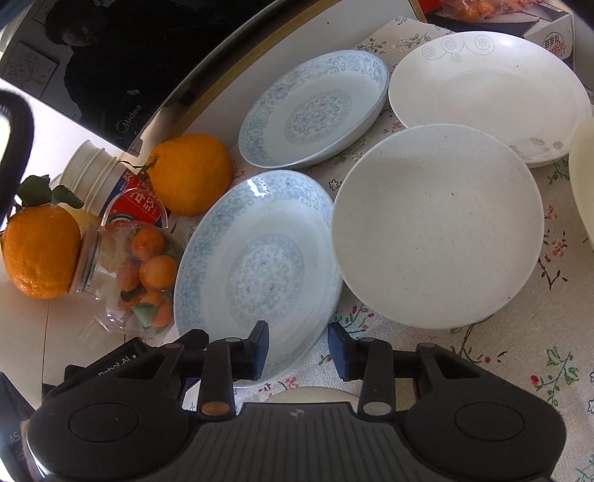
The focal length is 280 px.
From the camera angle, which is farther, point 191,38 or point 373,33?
point 373,33

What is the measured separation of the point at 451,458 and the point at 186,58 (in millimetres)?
398

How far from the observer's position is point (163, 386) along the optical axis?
0.199 ft

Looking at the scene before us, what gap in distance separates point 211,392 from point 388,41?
0.470 meters

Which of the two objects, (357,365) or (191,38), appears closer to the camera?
(357,365)

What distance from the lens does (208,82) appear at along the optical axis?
0.290 metres

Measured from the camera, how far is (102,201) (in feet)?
0.855

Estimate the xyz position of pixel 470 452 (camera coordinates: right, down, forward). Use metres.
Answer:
(0.033, 0.037, 0.036)

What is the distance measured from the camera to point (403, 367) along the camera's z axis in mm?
84

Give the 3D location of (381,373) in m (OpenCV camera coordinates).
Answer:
(0.024, 0.032, 0.071)

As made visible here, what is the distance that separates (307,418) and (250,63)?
0.385m

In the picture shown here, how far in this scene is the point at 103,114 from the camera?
24.9 centimetres

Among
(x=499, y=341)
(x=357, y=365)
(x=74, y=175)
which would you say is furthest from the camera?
(x=74, y=175)

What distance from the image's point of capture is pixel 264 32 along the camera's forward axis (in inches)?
10.36

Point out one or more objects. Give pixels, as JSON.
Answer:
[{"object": "smaller blue-patterned plate", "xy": [316, 108]}, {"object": "plain white plate", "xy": [438, 226]}]

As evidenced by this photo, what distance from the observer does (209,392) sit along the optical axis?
0.201 feet

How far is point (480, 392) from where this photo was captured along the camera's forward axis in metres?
0.054

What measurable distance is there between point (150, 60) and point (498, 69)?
408mm
